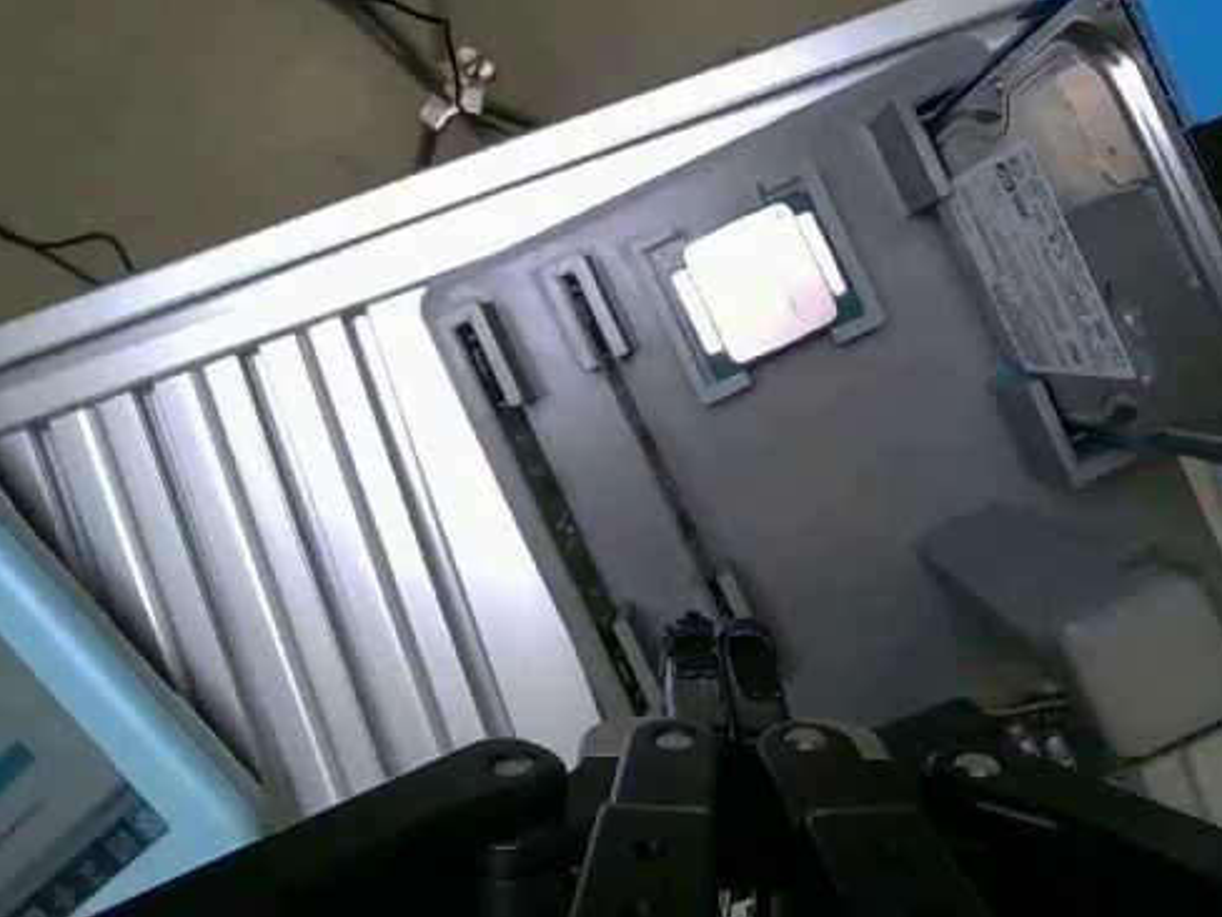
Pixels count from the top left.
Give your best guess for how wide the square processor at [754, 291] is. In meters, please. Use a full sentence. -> A gripper closing on the square processor at [754, 291] needs an opening of about 0.049 meters.
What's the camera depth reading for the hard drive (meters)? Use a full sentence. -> In camera coordinates, the hard drive has a depth of 0.191 meters.
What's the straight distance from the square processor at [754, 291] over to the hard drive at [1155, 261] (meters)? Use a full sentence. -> Taking depth into account, the square processor at [754, 291] and the hard drive at [1155, 261] are 0.134 meters apart.
